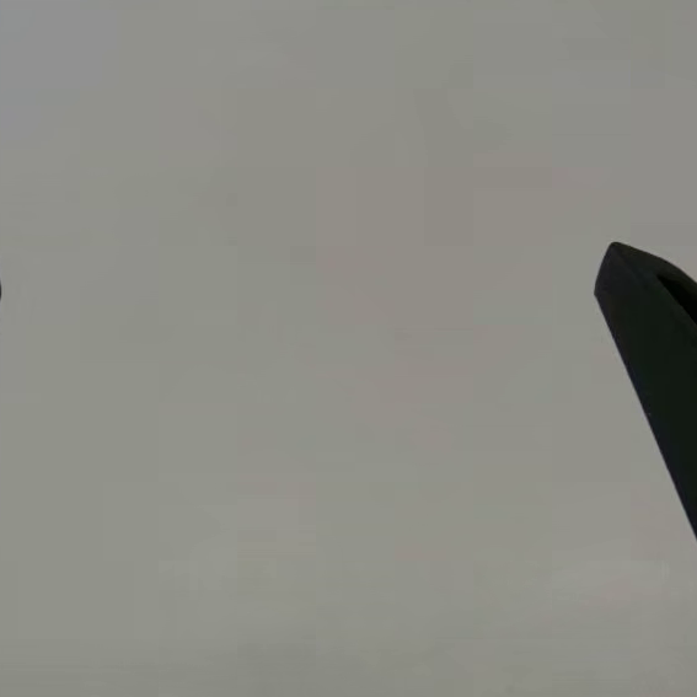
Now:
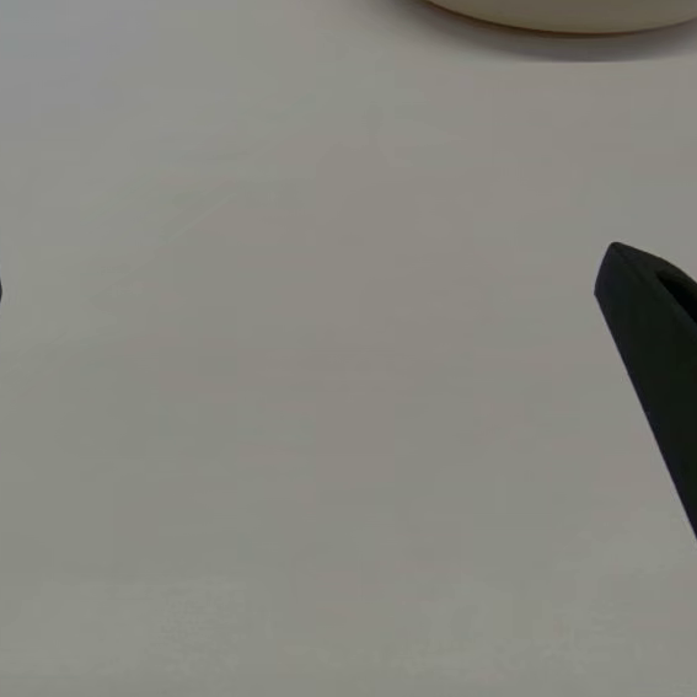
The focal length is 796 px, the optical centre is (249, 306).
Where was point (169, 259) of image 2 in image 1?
[208, 220]
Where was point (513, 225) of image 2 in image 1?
[544, 138]
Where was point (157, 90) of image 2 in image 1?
[171, 14]
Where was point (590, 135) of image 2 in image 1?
[626, 11]
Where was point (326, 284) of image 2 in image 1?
[360, 231]
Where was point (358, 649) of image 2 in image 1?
[413, 598]
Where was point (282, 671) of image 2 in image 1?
[350, 622]
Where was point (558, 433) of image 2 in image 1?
[589, 372]
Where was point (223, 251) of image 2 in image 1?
[258, 204]
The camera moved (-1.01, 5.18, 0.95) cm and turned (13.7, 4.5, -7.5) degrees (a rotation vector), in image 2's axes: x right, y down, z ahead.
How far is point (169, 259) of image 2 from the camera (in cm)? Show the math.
Same point in image 1: (208, 220)
Lens distortion: small
With the camera's turn undone = (208, 220) rotated by (-13.7, -4.5, 7.5) degrees = (144, 402)
Disparity in y = 402 - 259 = 143 px
Pixels from centre = 402 - 306 = 96 px
Depth = (focal length * move down - pixels from centre * move ahead) / disparity = (796 * 5.18 - 96 * 0.95) / 143 = (4123.28 - 91.2) / 143 = 4032.08 / 143 = 28.2 cm
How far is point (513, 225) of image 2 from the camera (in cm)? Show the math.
Same point in image 1: (544, 138)
Lens distortion: small
With the camera's turn undone = (544, 138) rotated by (-13.7, -4.5, 7.5) degrees = (477, 366)
Disparity in y = 366 - 225 = 141 px
Pixels from centre = 366 - 306 = 60 px
Depth = (focal length * move down - pixels from centre * move ahead) / disparity = (796 * 5.18 - 60 * 0.95) / 141 = (4123.28 - 57) / 141 = 4066.28 / 141 = 28.8 cm
